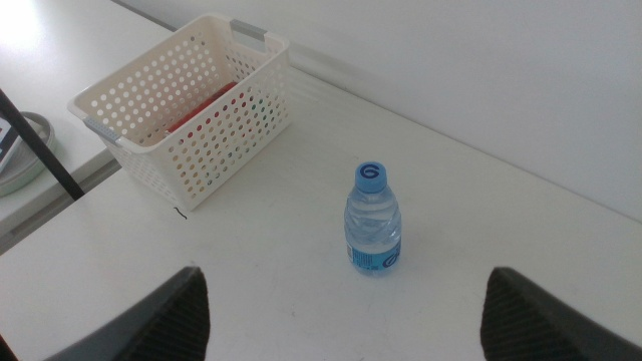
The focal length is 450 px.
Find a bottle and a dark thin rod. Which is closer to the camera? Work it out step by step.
Bottle: pixel (374, 221), depth ≈ 47.5 cm
Dark thin rod: pixel (41, 145), depth ≈ 59.2 cm
Depths: 47.5 < 59.2
Closer: bottle
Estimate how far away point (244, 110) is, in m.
0.630
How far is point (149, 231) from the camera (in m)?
0.632
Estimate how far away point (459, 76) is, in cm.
61.7
